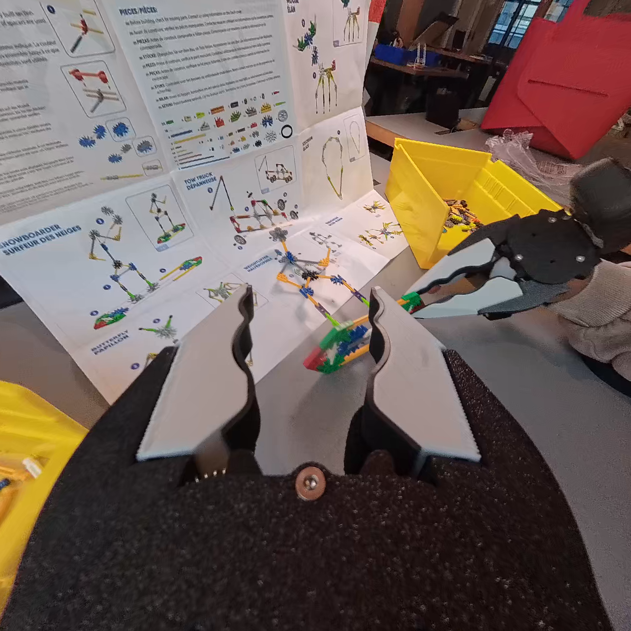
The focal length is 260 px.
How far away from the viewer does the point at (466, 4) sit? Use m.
4.164
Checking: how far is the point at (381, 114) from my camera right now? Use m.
3.041
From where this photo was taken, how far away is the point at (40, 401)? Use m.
0.134
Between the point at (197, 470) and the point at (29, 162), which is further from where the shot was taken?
point at (29, 162)
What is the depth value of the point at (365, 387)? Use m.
0.272
